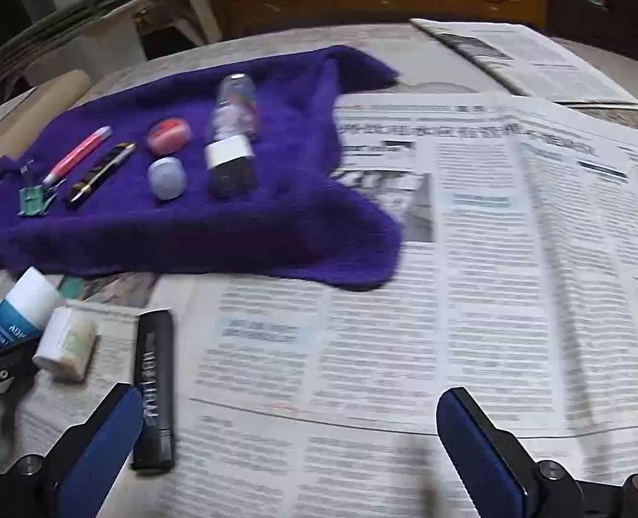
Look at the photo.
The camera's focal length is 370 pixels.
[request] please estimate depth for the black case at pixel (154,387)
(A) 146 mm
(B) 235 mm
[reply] (A) 146 mm
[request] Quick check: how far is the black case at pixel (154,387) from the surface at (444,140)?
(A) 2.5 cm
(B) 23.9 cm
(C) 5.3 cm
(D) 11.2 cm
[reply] (B) 23.9 cm
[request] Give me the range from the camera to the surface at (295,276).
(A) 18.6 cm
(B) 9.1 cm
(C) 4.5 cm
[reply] (A) 18.6 cm
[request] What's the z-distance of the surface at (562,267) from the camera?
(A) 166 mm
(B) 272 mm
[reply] (A) 166 mm
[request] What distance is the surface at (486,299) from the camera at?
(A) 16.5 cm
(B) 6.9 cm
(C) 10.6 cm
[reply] (A) 16.5 cm
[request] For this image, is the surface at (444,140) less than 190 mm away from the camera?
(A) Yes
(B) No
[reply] (B) No
